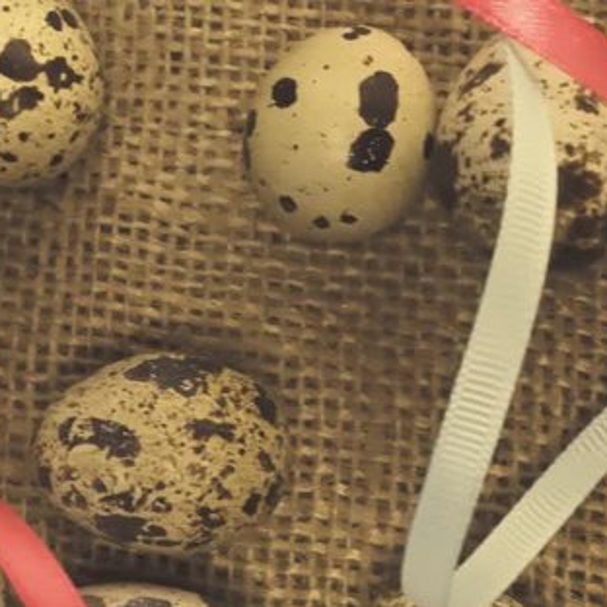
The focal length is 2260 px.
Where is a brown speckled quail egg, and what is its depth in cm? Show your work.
Location: (164, 454)
Endpoints: (37, 452), (283, 454)
Span in pixels = √((283 - 37)² + (454 - 452)²) = 246 px
Real span ≈ 3.2 cm
Distance = focal length · real span / span in pixels = 2260 · 3.2 / 246 = 29.4 cm
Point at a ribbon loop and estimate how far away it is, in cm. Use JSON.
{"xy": [489, 355], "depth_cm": 29.1}
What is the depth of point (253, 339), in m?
0.32
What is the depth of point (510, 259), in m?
0.29
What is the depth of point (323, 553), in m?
0.32
